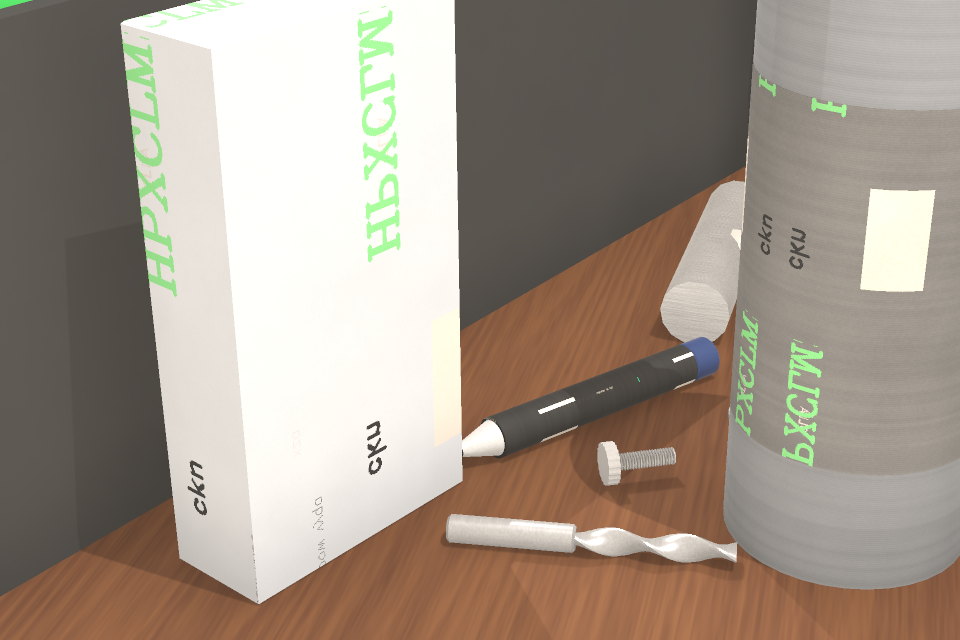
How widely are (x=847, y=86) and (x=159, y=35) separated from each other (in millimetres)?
178

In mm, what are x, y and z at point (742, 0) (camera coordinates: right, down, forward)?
(123, -149, 752)

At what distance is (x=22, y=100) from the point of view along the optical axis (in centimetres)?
44.1

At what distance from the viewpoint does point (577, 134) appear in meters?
0.670

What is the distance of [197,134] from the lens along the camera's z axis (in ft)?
1.370

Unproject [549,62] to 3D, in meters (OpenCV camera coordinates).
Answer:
(0.028, -0.102, 0.639)

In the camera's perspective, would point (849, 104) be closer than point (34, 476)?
Yes

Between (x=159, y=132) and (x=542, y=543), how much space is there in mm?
172

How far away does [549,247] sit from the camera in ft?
2.216

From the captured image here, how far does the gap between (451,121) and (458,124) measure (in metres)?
0.123

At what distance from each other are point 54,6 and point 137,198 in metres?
0.067

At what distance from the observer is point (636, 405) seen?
0.584 metres

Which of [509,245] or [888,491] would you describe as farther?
[509,245]

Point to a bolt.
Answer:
(629, 460)

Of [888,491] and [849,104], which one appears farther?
[888,491]

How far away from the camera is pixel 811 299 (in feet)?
1.469

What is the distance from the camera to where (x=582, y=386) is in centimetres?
56.6

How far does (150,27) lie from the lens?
0.417m
